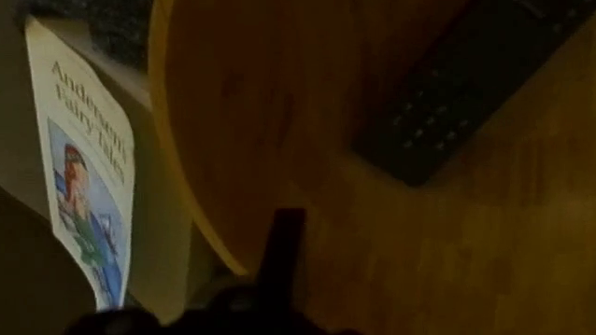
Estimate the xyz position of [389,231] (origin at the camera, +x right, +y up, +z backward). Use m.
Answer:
(0.050, -0.035, -0.369)

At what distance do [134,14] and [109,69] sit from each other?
39 mm

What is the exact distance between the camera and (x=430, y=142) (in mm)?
347

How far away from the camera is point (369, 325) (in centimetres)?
34.5

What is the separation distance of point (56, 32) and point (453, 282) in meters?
0.251

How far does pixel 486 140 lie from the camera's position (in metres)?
0.372

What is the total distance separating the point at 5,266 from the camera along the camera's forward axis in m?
0.581

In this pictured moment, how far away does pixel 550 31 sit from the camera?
292 mm

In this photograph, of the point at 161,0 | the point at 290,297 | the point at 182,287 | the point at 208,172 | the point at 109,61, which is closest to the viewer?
the point at 290,297

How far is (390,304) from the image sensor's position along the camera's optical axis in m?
0.354

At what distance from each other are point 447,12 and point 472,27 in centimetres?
3.6

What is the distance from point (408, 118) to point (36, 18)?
0.208 metres

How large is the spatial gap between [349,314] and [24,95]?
0.900 ft

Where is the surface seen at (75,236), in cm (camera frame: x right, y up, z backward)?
(-15.2, -4.7, -49.2)

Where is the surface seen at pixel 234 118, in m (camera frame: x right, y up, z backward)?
(-0.028, 0.022, -0.317)

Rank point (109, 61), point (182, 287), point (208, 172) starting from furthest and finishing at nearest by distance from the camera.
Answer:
point (182, 287) > point (109, 61) > point (208, 172)

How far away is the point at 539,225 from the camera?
0.368 meters

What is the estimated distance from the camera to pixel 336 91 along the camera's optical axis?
0.353 m

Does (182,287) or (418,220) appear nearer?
(418,220)

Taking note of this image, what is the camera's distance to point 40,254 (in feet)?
1.892

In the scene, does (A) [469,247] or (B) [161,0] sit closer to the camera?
(B) [161,0]

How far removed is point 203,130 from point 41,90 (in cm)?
16.8
